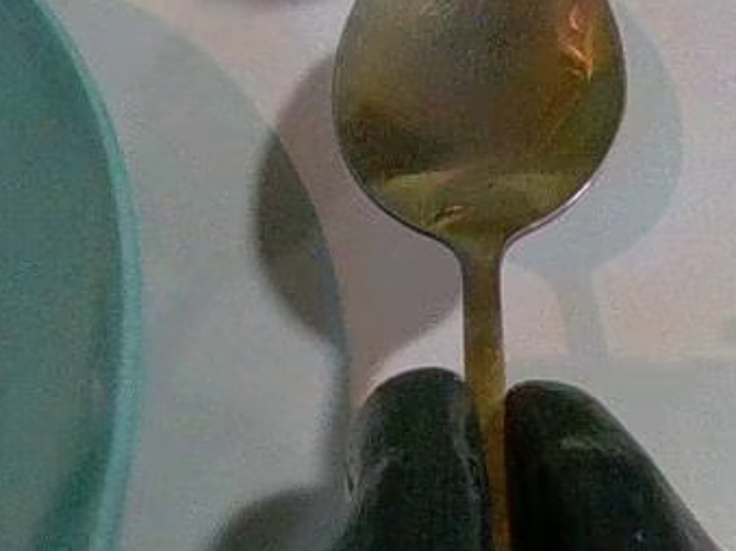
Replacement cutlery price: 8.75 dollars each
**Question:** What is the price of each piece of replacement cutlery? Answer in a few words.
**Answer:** 8.75 dollars each

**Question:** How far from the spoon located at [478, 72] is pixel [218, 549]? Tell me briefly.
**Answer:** My estimate is 72mm.

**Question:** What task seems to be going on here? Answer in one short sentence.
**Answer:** The gripper is holding a spoon by its handle, perhaps to move it.

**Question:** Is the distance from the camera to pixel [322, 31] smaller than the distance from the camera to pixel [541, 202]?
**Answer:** No.

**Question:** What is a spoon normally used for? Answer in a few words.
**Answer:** Eating, stirring or scooping food

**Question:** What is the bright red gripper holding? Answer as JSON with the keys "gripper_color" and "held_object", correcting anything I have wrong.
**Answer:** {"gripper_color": "black, not bright red", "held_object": "spoon"}

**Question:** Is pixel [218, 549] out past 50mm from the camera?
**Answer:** Yes.

